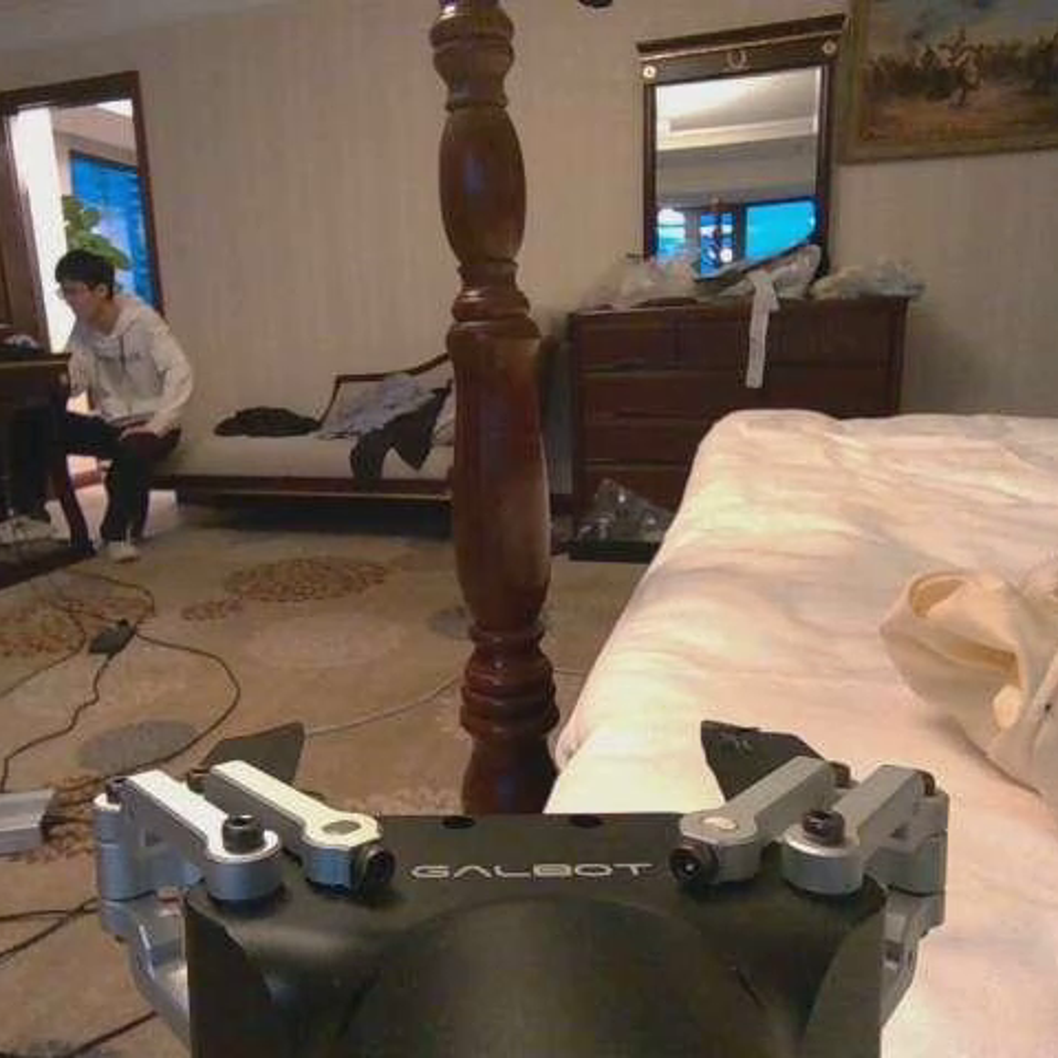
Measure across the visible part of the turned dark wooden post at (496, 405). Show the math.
Real size ≈ 7.7 cm
Opposite edges: (457, 407), (537, 403)
Size in the image = √((537 − 457)² + (407 − 403)²) = 80 px
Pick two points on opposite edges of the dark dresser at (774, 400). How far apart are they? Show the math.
Real size ≈ 114.8 cm
Opposite edges: (574, 410), (898, 395)
Size in the image = √((898 − 574)² + (410 − 395)²) = 324 px
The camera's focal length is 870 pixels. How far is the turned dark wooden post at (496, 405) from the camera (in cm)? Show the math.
Distance from the camera = focal length × real size / size in the image = 870 × 7.7 / 80 = 83.7 cm
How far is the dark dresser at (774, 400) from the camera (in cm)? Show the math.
Distance from the camera = focal length × real size / size in the image = 870 × 114.8 / 324 = 308.3 cm
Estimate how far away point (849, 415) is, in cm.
309.1
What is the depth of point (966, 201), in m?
3.262
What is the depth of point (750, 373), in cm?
312.1
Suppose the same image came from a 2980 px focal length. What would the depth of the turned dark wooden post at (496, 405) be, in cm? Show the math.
Distance from the camera = focal length × real size / size in the image = 2980 × 7.7 / 80 = 286.8 cm
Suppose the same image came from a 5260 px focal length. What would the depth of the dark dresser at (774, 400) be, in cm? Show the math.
Distance from the camera = focal length × real size / size in the image = 5260 × 114.8 / 324 = 1863.7 cm
